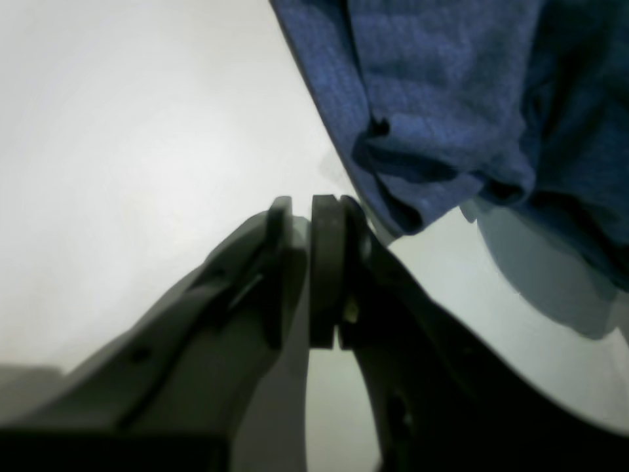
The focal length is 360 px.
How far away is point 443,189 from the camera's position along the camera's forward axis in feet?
0.512

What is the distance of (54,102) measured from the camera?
0.351 feet

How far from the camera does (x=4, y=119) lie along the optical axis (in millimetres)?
101

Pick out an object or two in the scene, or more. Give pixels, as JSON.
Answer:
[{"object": "t-shirt", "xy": [479, 98]}]

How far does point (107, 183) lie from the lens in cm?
11.1

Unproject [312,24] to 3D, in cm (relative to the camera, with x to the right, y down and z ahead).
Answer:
(-0.1, -8.5, 14.4)

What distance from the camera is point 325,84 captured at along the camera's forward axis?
14.5 centimetres

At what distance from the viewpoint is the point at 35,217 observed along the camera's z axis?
102 mm

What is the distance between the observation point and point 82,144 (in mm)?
109

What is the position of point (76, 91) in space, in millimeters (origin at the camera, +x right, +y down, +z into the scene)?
(-74, -45, 110)

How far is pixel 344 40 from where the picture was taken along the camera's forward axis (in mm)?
147
